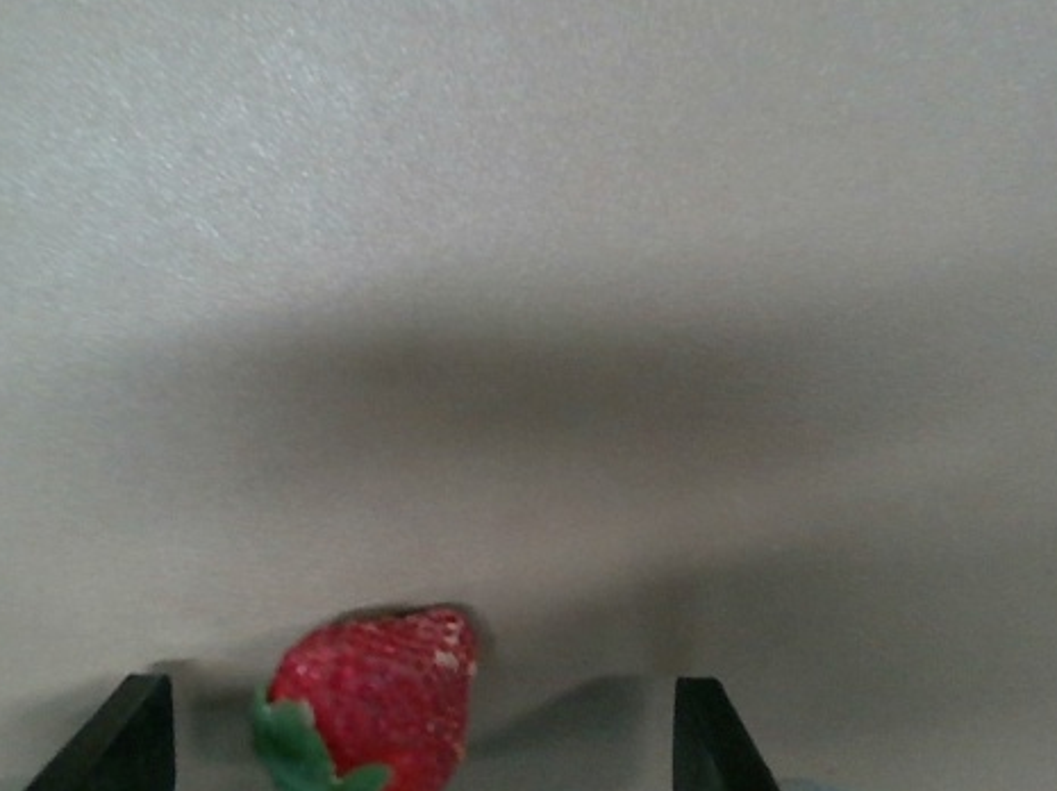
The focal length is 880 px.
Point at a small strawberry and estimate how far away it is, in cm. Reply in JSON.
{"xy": [360, 719], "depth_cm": 13.3}
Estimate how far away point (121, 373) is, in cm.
14.1
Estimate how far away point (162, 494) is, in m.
0.144
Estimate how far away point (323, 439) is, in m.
0.144
